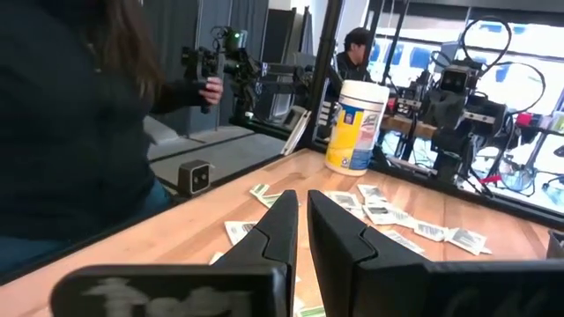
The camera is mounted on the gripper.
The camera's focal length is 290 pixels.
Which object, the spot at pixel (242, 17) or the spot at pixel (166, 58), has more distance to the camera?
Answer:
spot at pixel (242, 17)
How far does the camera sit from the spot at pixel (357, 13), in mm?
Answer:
3202
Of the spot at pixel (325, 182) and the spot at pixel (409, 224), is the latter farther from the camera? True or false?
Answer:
False.
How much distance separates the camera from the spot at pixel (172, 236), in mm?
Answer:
369
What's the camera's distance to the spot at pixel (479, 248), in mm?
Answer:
466
